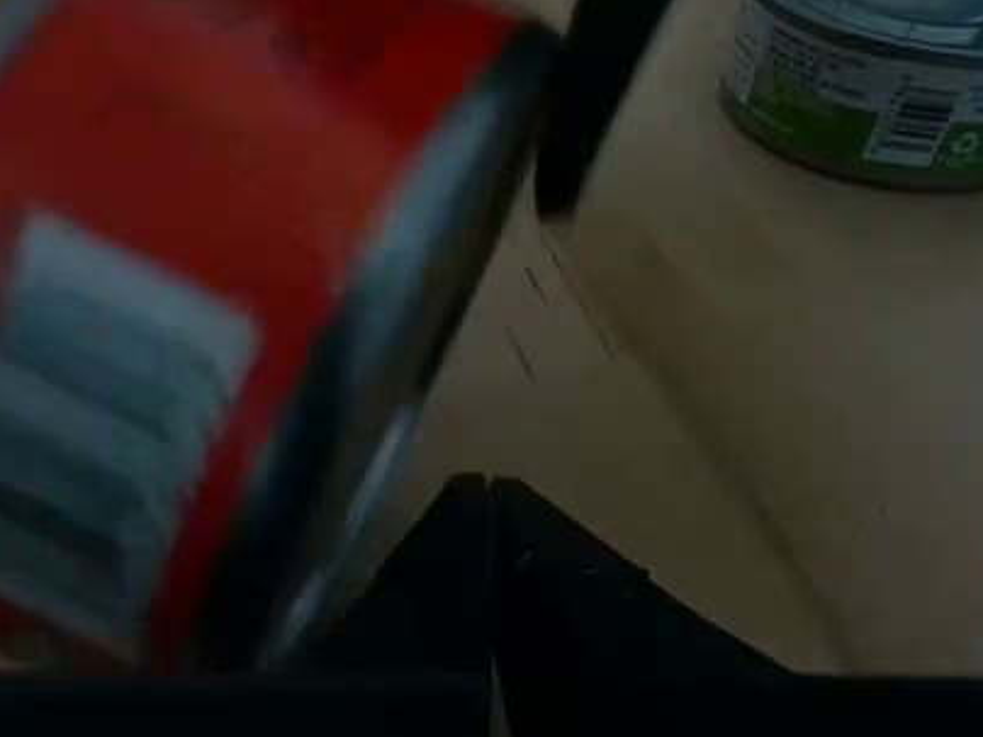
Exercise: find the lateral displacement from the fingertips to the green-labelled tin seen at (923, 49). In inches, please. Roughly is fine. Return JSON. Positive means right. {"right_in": 4}
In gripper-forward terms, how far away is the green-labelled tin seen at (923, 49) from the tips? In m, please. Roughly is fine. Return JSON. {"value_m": 0.08}
